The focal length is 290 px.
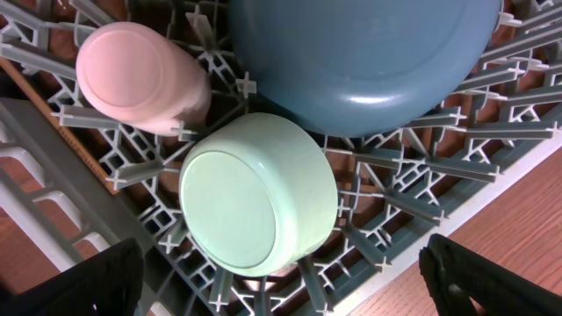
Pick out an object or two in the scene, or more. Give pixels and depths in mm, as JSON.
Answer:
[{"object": "mint-green bowl", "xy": [259, 202], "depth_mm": 171}, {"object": "dark-blue dish", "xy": [359, 53], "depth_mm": 185}, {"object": "pink cup", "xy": [140, 75], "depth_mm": 162}]

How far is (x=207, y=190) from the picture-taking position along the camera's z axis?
7.39 inches

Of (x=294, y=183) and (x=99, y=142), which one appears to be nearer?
(x=294, y=183)

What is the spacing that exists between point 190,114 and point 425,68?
0.543 ft

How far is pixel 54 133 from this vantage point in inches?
9.49

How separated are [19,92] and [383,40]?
0.294 m

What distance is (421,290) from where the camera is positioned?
31.0cm

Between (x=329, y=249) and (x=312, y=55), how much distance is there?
0.638 ft

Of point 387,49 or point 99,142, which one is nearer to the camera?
point 387,49

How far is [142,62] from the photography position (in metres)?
0.162

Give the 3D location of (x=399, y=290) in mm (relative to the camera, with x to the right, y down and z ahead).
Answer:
(133, 146, 308)

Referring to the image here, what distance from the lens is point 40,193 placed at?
193 mm

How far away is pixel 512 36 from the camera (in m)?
0.282

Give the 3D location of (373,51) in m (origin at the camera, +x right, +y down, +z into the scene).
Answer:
(0.062, -0.069, 0.185)

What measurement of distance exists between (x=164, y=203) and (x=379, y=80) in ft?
0.688

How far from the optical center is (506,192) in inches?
12.03

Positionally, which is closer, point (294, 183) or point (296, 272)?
point (294, 183)

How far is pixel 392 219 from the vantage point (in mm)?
289
